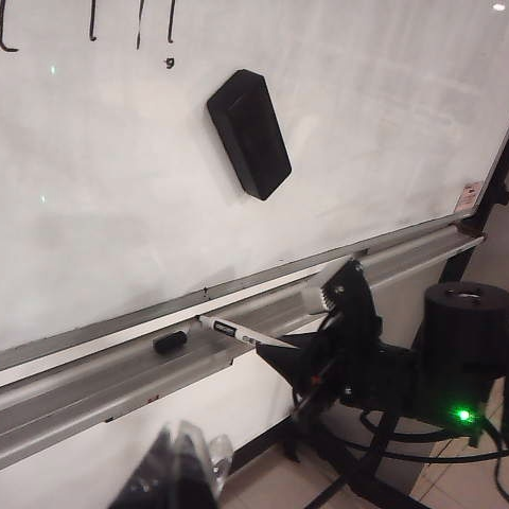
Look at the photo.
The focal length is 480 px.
Question: I'm aiming for the marker at pixel (222, 326): left or right from here?
Answer: Right.

Question: Is the whiteboard at pixel (56, 191) beyond where the jaws end up after a 6 inches advance along their pointing direction?
Answer: Yep.

Question: Is the whiteboard at pixel (56, 191) left or right of the gripper, and by how much? A rough figure will do.
Answer: Left: 4 inches.

Question: What's the remaining forward stroke to the marker at pixel (222, 326)? A rough figure will do.
Answer: 14 inches.

